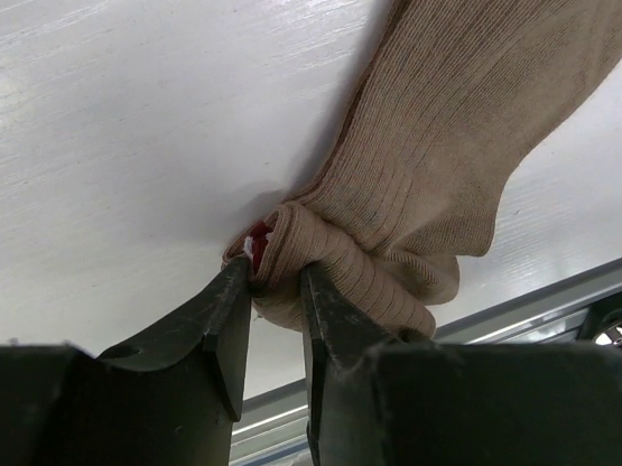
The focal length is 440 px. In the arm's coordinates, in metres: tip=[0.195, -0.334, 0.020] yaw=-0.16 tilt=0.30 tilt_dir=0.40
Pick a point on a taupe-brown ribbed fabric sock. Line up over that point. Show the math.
Taupe-brown ribbed fabric sock: pixel (504, 33)
Going straight down, the gripper lands at: (275, 265)
Gap right in the picture ≈ 0.068 m
Gap up in the picture ≈ 0.071 m
Picture right, in the arm's axes = (cos(yaw), sin(yaw)) = (cos(-0.16), sin(-0.16)) = (0.987, -0.159)
Picture up, in the arm's axes = (-sin(yaw), cos(yaw)) = (0.159, 0.987)
Move = gap right × picture right + gap up × picture up = 0.068 × (0.987, -0.159) + 0.071 × (0.159, 0.987) = (0.078, 0.059) m
Target = tip + move = (0.195, -0.334) + (0.078, 0.059) = (0.273, -0.275) m
Length of the move = √(0.078² + 0.059²) = 0.098 m
Lined up already (within 0.02 m)? 0.098 ≥ 0.02, so no
